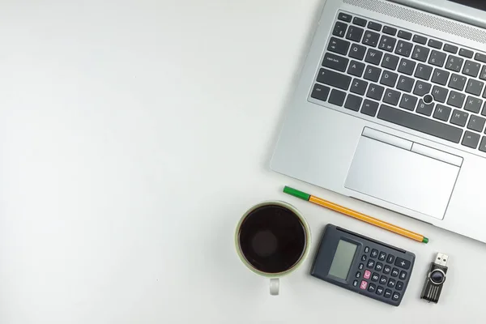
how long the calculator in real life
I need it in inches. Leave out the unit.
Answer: 4.1
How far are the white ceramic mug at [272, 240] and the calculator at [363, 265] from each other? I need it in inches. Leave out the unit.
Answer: 4.0
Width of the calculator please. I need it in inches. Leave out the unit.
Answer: 2.3
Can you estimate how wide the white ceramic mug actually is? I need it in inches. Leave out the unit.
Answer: 3.1
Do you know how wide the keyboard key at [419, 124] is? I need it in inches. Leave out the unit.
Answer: 3.6
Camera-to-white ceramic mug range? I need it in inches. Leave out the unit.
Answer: 31.4
